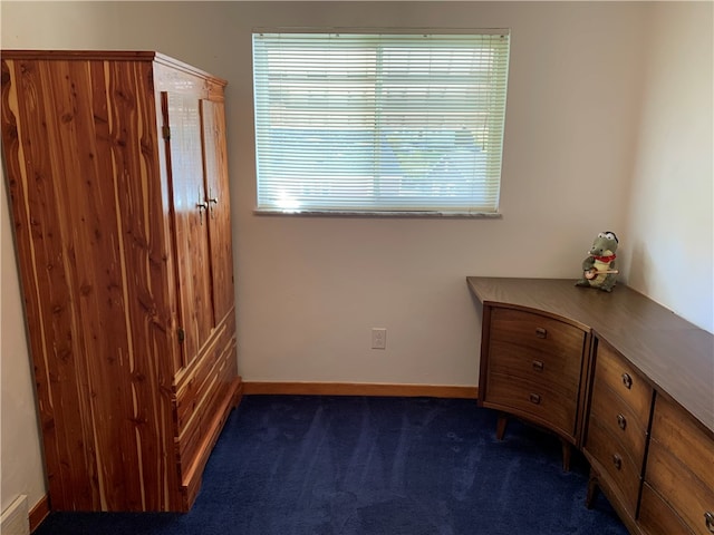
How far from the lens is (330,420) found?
2740 mm

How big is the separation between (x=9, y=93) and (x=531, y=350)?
2.26m

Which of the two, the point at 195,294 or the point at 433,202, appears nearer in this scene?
the point at 195,294

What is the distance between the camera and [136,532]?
6.39 ft

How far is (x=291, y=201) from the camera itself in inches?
110

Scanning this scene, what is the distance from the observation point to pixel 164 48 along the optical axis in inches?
102

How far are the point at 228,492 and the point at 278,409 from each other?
0.70 metres

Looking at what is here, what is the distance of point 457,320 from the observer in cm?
292

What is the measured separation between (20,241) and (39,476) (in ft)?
3.05

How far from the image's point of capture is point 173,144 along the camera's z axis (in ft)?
6.09

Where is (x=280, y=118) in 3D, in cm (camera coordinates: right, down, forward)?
(-40, -78, 270)

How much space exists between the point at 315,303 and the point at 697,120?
1997 millimetres

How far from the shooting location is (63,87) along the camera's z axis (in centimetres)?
169

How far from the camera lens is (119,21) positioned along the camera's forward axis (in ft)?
8.38

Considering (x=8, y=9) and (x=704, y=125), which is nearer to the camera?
(x=8, y=9)

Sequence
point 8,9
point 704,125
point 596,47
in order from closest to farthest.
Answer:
1. point 8,9
2. point 704,125
3. point 596,47

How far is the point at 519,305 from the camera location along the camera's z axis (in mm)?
2338

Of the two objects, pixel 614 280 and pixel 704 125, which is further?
pixel 614 280

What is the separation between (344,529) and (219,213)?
1.51m

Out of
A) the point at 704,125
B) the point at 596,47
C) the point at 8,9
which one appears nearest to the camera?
the point at 8,9

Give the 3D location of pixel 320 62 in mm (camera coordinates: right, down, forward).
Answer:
(-185, -1047, 2633)

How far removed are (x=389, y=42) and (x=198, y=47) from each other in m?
0.97

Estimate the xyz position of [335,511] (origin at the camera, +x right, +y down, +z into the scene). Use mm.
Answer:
(-88, 987, 2086)
